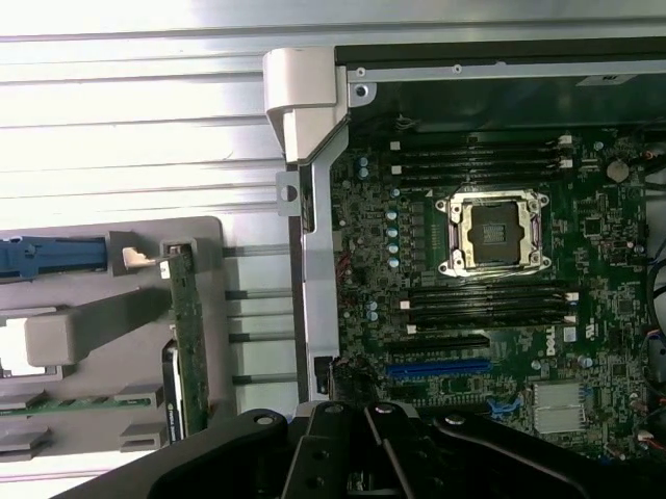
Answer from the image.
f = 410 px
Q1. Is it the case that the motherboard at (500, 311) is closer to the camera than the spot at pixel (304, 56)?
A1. Nope.

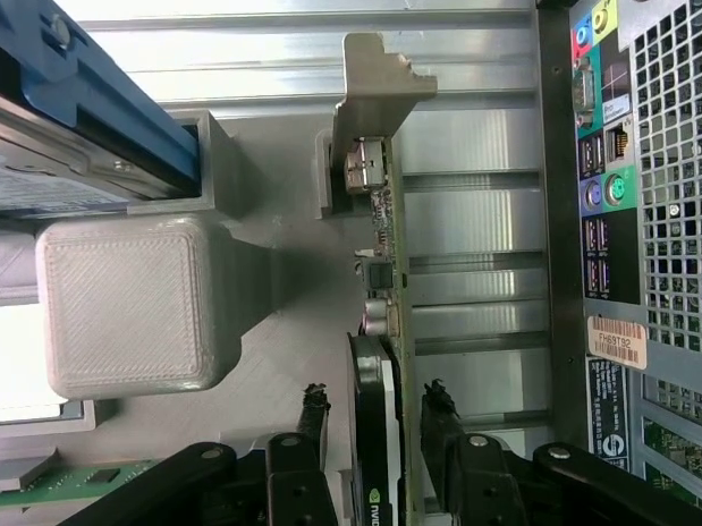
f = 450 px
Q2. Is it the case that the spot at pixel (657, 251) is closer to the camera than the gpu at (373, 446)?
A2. Nope.

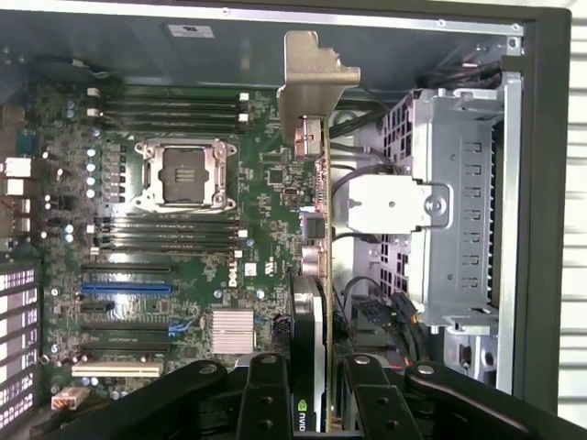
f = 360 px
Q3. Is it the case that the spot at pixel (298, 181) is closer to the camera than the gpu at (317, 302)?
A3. Nope.

